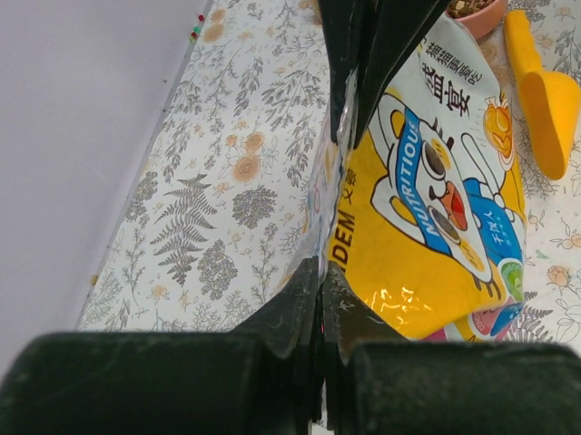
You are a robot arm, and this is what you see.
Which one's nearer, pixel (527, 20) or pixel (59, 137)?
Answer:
Pixel (527, 20)
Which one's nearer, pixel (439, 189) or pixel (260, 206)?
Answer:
Pixel (439, 189)
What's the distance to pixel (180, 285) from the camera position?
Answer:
Roughly 49.7 cm
